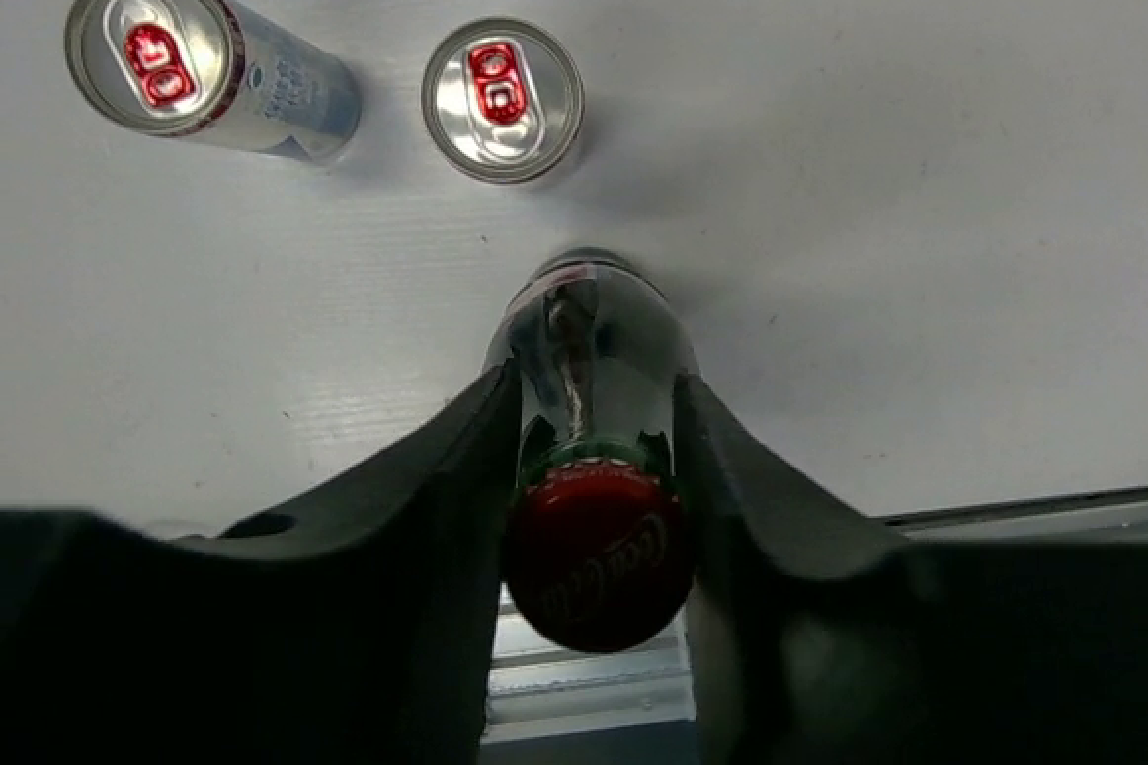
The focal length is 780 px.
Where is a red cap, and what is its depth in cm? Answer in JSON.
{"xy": [599, 558], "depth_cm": 10.9}
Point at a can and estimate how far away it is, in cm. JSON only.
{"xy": [168, 58], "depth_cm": 23.6}
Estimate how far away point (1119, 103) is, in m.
0.390
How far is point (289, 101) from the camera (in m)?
0.282
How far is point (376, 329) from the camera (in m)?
0.381
